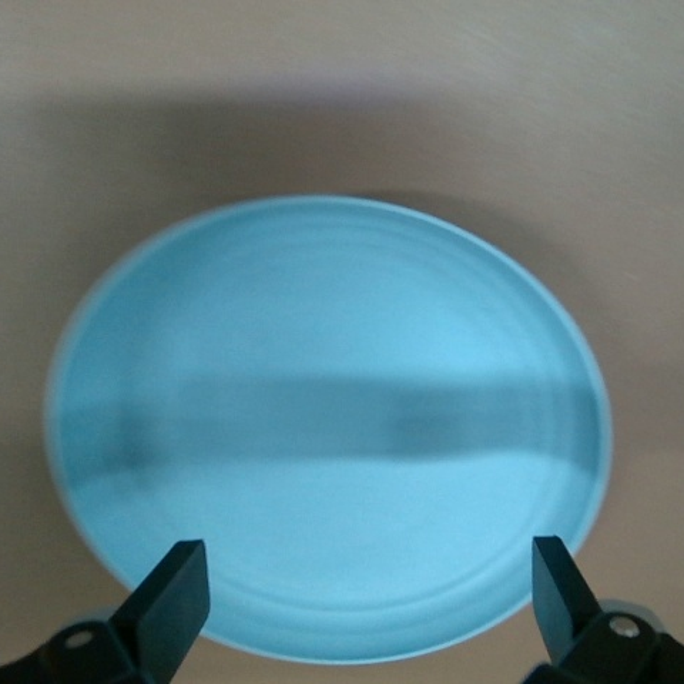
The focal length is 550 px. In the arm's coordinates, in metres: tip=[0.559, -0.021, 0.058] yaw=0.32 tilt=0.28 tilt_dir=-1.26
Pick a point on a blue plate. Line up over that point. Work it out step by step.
Blue plate: at (327, 388)
Spot straight below the gripper: (379, 437)
Gap right in the picture ~ -0.019 m
Gap up in the picture ~ 0.022 m
Picture right, in the arm's axes = (cos(yaw), sin(yaw)) = (cos(0.32), sin(0.32)) = (0.949, 0.315)
Picture up, in the arm's axes = (-sin(yaw), cos(yaw)) = (-0.315, 0.949)
Move = gap right * picture right + gap up * picture up = -0.019 * (0.949, 0.315) + 0.022 * (-0.315, 0.949) = (-0.025, 0.015) m
New position = tip + move = (0.559, -0.021) + (-0.025, 0.015) = (0.534, -0.006) m
Distance to move = sqrt((-0.025)**2 + 0.015**2) = 0.029 m
Lined up to begin with (within 0.02 m)? 0.029 >= 0.02, so no
